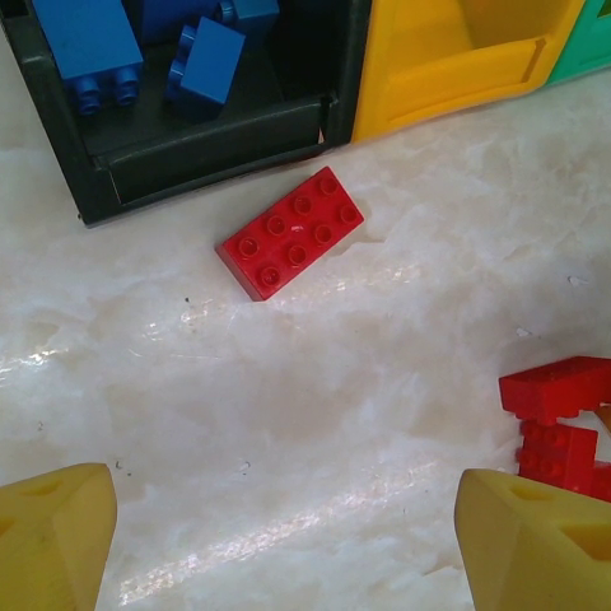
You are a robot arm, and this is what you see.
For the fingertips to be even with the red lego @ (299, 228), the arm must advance 6.0 in.
